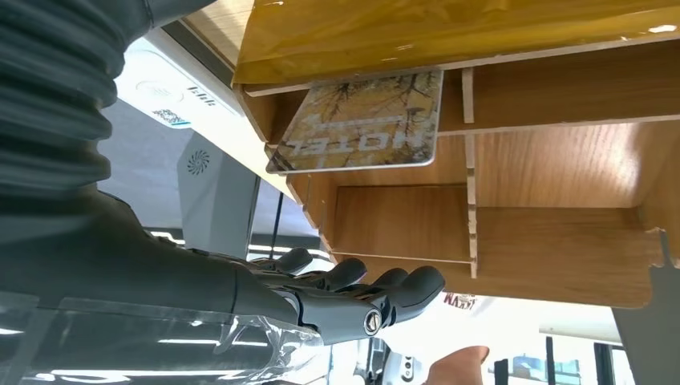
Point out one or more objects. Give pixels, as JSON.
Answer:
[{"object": "room key", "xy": [359, 122]}]

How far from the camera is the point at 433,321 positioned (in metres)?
0.892

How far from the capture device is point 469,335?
900 mm

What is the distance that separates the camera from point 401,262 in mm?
257

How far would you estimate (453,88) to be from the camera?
0.499ft
